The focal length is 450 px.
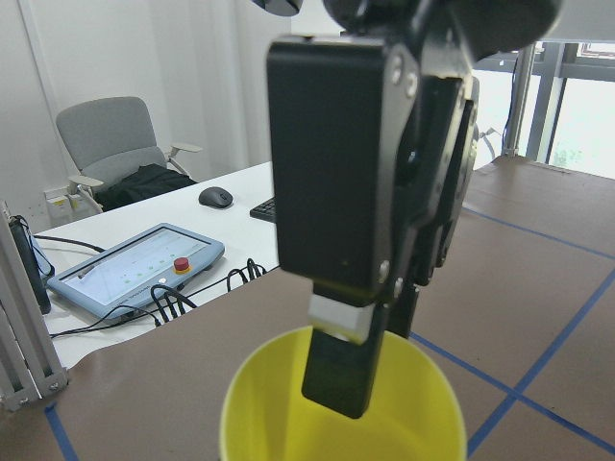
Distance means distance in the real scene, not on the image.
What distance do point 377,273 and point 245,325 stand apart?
531 mm

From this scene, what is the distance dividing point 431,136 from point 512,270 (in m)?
0.683

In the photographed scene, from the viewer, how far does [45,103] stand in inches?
82.89

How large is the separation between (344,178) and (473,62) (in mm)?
78

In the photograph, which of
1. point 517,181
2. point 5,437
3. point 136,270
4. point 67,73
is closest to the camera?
point 5,437

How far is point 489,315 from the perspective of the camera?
0.633 metres

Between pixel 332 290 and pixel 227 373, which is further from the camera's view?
pixel 227 373

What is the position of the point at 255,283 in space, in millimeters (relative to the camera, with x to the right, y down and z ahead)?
(-85, 83, 721)

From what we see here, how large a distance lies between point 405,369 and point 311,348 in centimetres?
4.5

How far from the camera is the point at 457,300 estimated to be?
66.6 centimetres

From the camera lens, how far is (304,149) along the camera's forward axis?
0.350 ft

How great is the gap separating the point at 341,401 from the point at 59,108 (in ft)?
7.959

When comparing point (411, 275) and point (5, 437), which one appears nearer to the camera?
point (411, 275)

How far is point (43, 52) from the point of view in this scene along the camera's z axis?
203.2 centimetres

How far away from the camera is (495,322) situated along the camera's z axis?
2.033ft

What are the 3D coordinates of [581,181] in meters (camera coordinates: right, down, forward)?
(0.649, -0.122, 1.053)

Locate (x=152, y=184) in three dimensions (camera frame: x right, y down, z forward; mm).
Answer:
(-690, -211, 1984)

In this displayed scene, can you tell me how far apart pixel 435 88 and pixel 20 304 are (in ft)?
1.615

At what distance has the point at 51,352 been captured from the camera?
0.505 meters

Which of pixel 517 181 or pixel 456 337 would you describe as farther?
pixel 517 181

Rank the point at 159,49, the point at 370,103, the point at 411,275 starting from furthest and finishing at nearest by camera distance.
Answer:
the point at 159,49, the point at 411,275, the point at 370,103

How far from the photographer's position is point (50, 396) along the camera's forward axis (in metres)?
0.519

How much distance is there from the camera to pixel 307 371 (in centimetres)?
15.0
